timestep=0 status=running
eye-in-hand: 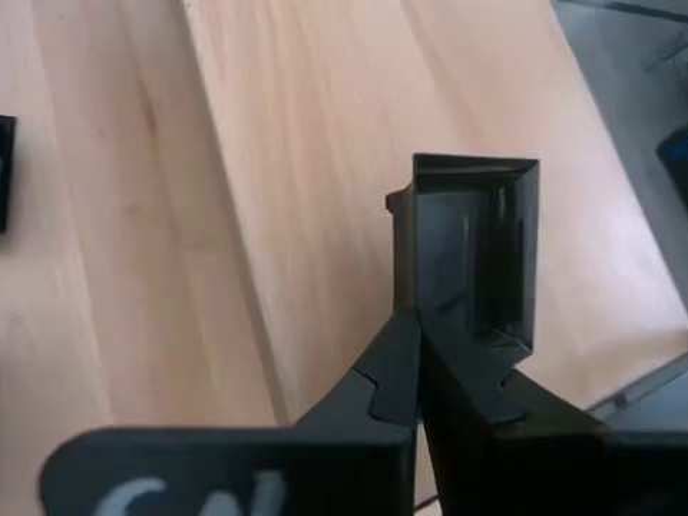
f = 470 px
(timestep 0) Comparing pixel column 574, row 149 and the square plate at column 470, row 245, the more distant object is pixel column 574, row 149.
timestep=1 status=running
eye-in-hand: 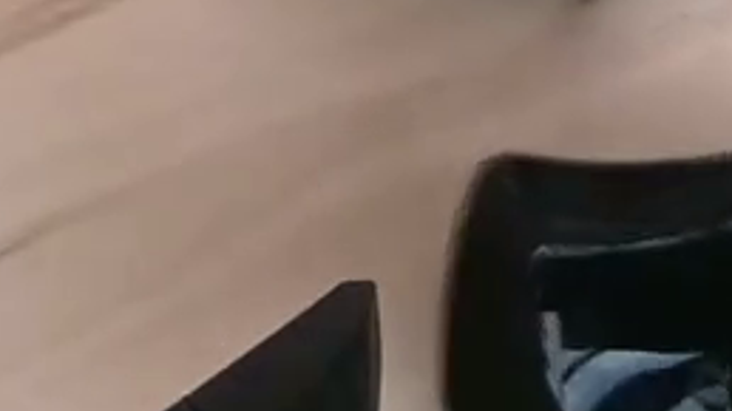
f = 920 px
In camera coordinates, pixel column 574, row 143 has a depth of 143 mm.
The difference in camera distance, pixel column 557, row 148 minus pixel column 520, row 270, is 35 mm.
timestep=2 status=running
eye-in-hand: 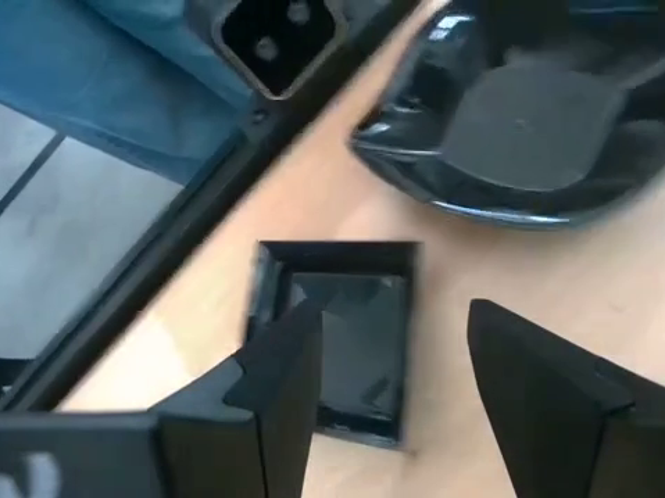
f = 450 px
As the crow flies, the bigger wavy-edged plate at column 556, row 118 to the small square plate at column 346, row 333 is 99 mm.
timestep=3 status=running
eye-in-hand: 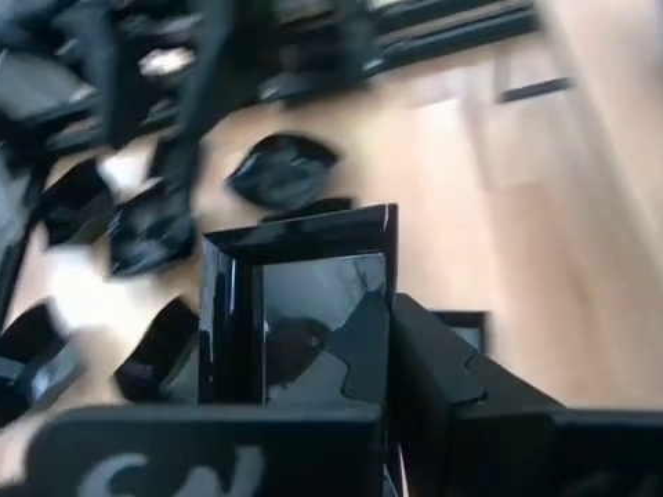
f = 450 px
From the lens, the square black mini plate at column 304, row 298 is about 124 mm away.
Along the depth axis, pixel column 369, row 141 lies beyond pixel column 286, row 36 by 178 mm.
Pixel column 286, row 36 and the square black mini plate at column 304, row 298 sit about 184 mm from each other.
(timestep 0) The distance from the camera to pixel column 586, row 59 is 2178 mm.
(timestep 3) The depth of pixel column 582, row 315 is 304 mm.
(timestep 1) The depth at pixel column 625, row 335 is 107 mm.
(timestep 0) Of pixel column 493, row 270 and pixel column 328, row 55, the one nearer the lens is pixel column 493, row 270.
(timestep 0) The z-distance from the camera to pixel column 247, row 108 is 140 mm.
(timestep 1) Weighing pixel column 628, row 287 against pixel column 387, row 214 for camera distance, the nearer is pixel column 628, row 287.
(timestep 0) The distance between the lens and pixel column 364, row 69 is 167 mm.
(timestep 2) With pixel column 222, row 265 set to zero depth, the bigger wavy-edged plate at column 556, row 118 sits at -55 mm.
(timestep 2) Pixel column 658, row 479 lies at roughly 49 mm from the camera.
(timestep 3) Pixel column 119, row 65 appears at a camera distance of 243 mm.
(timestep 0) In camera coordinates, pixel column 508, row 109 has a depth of 196 mm.
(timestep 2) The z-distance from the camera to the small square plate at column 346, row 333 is 159 mm.
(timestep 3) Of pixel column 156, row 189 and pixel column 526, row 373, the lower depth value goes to pixel column 526, row 373.
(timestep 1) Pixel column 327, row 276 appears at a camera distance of 146 mm.
